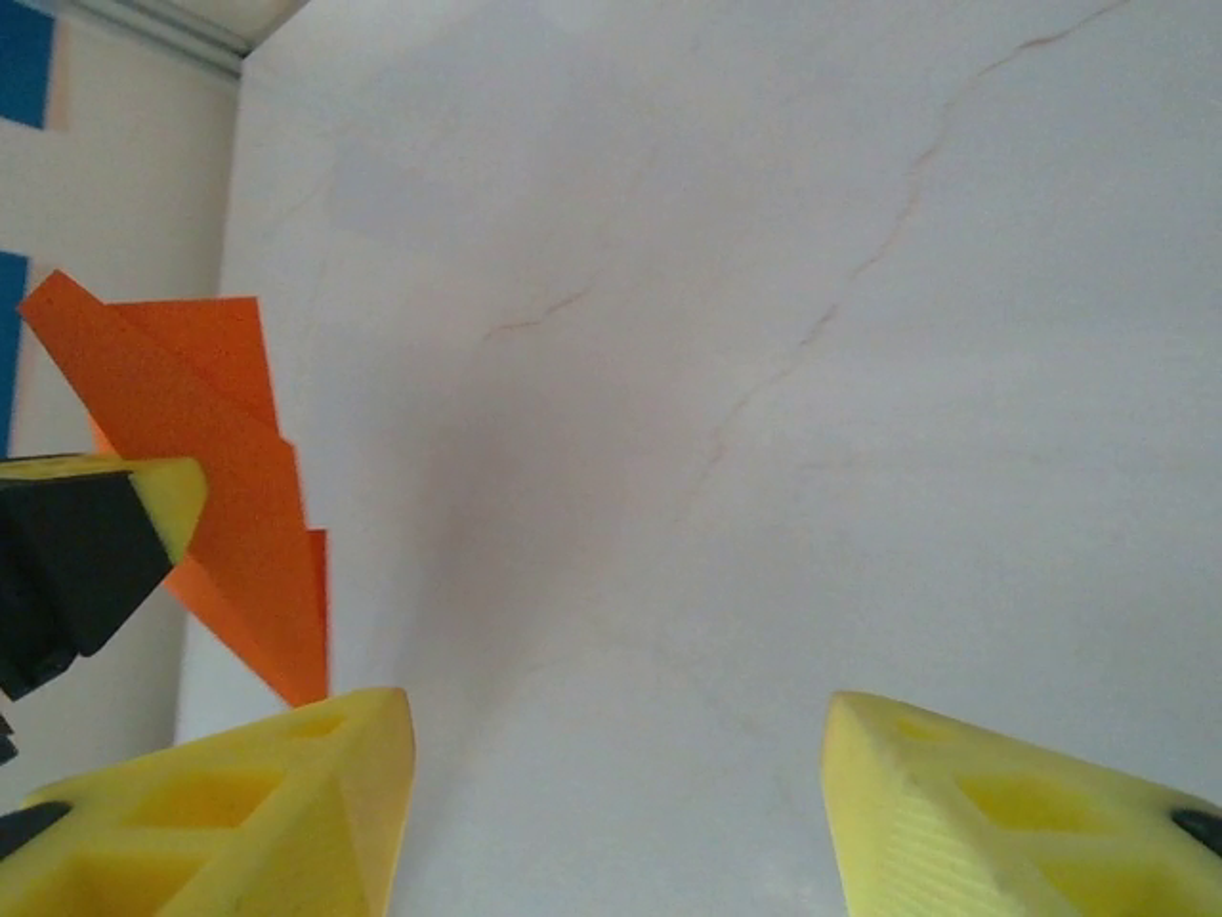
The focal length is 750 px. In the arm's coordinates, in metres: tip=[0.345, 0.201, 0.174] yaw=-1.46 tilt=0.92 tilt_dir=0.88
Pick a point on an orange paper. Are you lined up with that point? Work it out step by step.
Orange paper: pixel (220, 476)
Where the gripper would land, going straight down: (1000, 641)
Error right in the picture: about -0.230 m
Error up in the picture: about 0.052 m
Picture right, in the arm's axes = (cos(yaw), sin(yaw)) = (cos(-1.46), sin(-1.46)) = (0.111, -0.994)
Picture up, in the arm's axes = (-sin(yaw), cos(yaw)) = (0.994, 0.111)
Move = error right * picture right + error up * picture up = -0.230 * (0.111, -0.994) + 0.052 * (0.994, 0.111) = (0.026, 0.234) m
New position = tip + move = (0.345, 0.201) + (0.026, 0.234) = (0.371, 0.435) m
Length of the move = sqrt(0.026^2 + 0.234^2) = 0.235 m
Lined up (within 0.02 m)? 0.235 >= 0.02, so no
